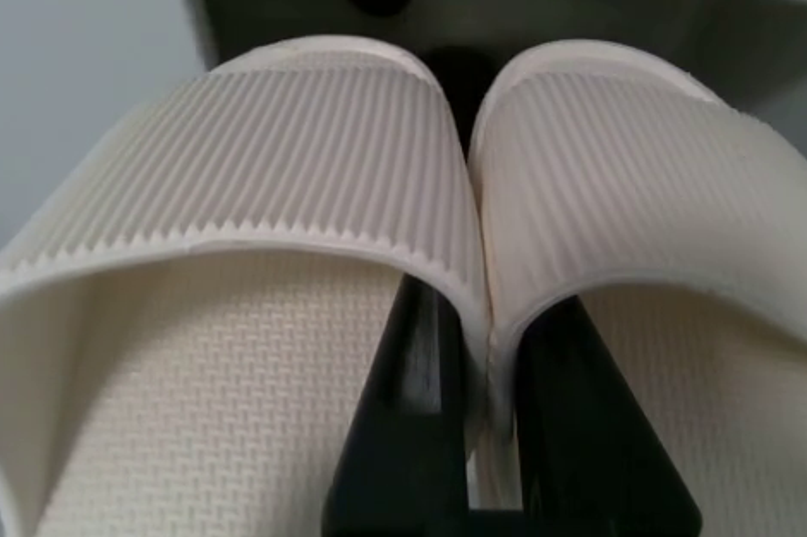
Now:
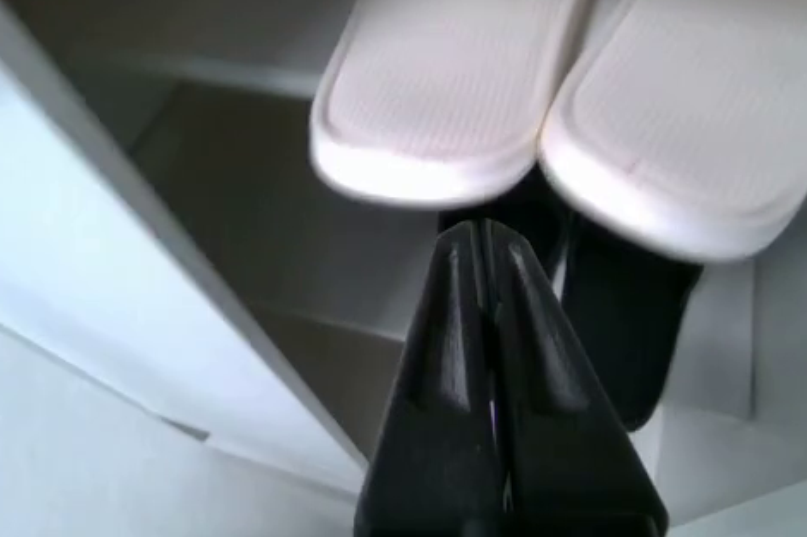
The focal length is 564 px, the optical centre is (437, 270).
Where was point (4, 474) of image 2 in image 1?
out of view
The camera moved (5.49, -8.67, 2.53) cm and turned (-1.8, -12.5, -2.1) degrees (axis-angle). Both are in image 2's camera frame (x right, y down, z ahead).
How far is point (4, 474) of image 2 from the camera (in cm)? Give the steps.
In image 1: out of view, so can't triangulate
Depth ~ 77.1 cm
